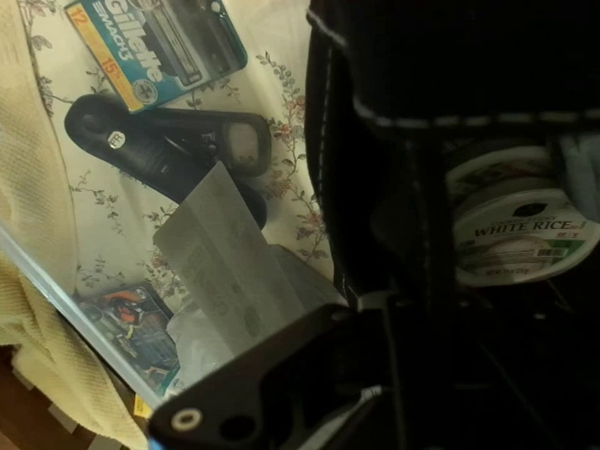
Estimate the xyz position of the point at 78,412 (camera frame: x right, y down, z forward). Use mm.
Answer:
(-281, 240, 602)

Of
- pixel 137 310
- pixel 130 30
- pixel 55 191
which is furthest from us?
pixel 137 310

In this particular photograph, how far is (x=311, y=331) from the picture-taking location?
0.369 feet

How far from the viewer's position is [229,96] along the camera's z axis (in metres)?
0.418

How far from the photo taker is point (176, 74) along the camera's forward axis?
375 millimetres

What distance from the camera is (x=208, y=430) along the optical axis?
3.30 inches

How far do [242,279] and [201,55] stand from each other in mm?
181

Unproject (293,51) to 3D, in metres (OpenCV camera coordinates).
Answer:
(-0.005, -0.146, 0.388)

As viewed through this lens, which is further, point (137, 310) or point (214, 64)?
point (137, 310)

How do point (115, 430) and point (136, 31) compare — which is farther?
point (115, 430)

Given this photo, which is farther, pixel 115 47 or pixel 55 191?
pixel 55 191

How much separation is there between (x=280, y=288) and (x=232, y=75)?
19.0 centimetres

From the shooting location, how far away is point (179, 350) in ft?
1.387

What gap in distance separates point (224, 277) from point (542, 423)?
0.830ft

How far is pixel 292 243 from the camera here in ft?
1.628

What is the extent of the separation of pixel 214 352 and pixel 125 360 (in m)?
0.165

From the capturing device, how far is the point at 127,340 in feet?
1.900

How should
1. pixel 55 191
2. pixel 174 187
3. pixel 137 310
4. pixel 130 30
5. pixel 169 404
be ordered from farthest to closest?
pixel 137 310 > pixel 55 191 > pixel 174 187 > pixel 130 30 > pixel 169 404

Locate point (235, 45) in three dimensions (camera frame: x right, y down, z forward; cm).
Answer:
(-5.3, -15.0, 38.7)

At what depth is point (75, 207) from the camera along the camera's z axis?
50.2cm

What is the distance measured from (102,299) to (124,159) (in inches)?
8.48

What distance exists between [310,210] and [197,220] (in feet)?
0.608

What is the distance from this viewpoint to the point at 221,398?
0.091m
